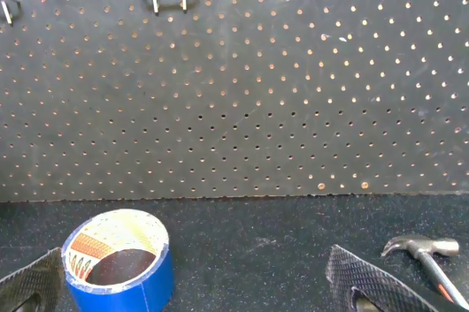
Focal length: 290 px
Which side of the image centre is crowded by the blue tape roll seen at (135,299), right or left? Answer in JSON.
=> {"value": "left"}
Would shifting the hammer seen at (422,246) a little to the left in the picture bring it closer to the blue tape roll seen at (135,299) there? Answer in JSON.
=> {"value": "yes"}
Where should a robot be, left or right of the hammer seen at (422,246), to push it away from the side edge of the picture it's nearest? Answer in JSON.
=> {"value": "right"}
